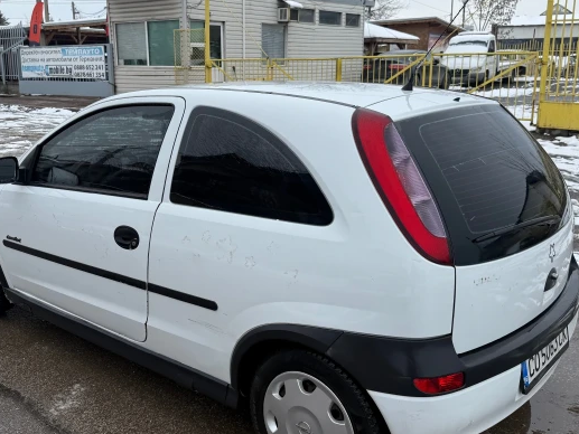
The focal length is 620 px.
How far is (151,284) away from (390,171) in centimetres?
124

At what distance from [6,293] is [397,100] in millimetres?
2745

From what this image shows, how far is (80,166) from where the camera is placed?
10.9ft

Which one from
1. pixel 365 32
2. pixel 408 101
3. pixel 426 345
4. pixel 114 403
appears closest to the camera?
pixel 426 345

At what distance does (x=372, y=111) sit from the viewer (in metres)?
2.41

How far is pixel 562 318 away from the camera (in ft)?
8.95

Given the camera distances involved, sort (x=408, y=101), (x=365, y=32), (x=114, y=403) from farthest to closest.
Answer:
(x=365, y=32) → (x=114, y=403) → (x=408, y=101)

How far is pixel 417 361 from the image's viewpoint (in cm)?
214

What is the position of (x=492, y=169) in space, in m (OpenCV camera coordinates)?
(0.81, -0.19, 2.56)

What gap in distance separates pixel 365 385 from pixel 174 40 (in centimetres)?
1676

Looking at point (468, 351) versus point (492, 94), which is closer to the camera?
point (468, 351)

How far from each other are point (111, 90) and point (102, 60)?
950mm

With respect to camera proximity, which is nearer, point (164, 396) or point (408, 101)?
point (408, 101)

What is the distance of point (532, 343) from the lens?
2.47 metres

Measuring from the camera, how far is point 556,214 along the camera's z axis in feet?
9.07

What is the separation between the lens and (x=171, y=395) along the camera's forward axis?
329cm

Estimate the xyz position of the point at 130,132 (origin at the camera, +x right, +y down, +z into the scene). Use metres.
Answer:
(-0.81, -0.43, 3.12)

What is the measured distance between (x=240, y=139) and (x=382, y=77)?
12.3 metres

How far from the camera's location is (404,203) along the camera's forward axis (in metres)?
2.20

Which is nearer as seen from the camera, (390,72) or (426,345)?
(426,345)

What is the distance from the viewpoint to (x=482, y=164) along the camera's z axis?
8.32 feet

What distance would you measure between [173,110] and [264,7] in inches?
704

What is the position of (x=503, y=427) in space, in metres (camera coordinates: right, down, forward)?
(1.02, 1.01, 3.06)
